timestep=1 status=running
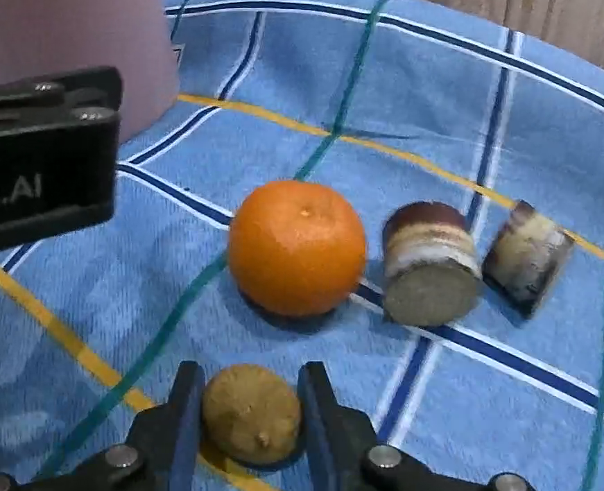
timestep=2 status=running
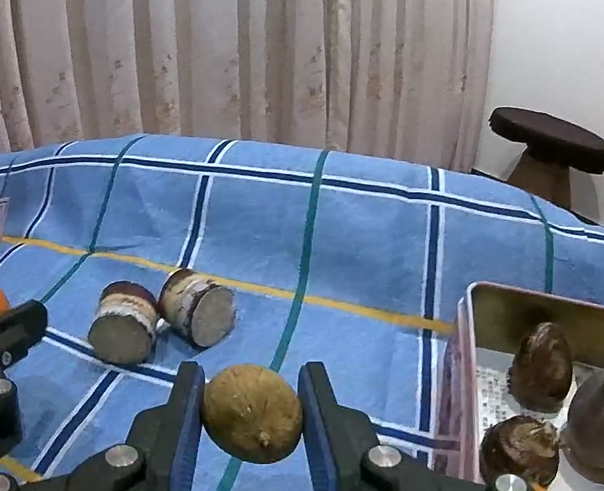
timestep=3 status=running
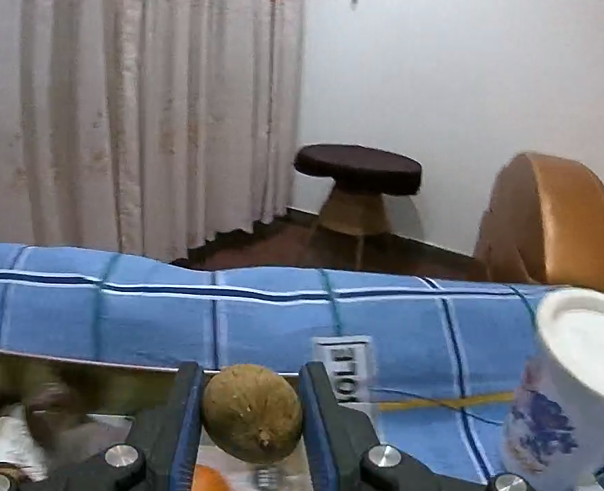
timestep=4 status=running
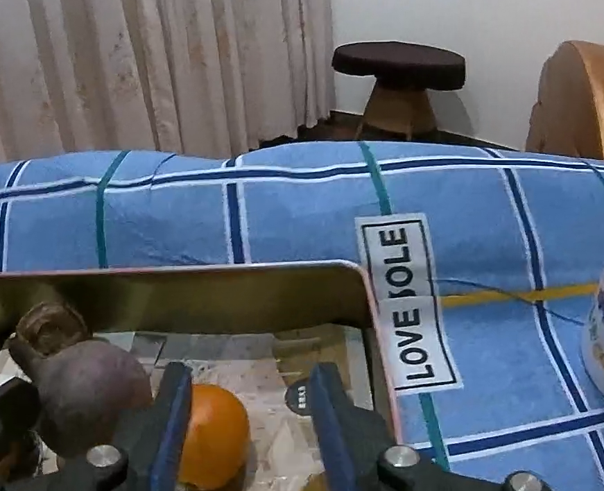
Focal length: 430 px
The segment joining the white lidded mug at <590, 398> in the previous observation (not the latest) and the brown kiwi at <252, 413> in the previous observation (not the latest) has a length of 16.3 cm.
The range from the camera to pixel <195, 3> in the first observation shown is 27.9 cm.
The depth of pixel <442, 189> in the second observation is 26.6 cm.
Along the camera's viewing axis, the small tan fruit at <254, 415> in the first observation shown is 10.1 cm out.
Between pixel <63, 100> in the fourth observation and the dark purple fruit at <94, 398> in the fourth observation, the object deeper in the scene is pixel <63, 100> in the fourth observation.
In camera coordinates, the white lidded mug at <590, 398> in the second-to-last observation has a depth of 15.8 cm.
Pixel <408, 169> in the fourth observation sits 22.5 cm from the camera.
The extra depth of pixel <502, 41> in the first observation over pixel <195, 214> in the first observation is 2.7 cm.
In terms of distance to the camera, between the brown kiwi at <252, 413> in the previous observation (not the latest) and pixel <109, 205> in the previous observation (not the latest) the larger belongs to pixel <109, 205> in the previous observation (not the latest).
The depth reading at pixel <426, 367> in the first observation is 13.5 cm.
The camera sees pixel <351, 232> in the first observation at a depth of 13.2 cm.
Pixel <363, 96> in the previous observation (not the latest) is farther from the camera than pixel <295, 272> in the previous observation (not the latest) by 199.6 cm.
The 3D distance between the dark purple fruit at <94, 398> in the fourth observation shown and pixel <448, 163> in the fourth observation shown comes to 20.6 cm.
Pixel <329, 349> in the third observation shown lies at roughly 25.6 cm from the camera.
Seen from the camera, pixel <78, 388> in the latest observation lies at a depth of 12.3 cm.
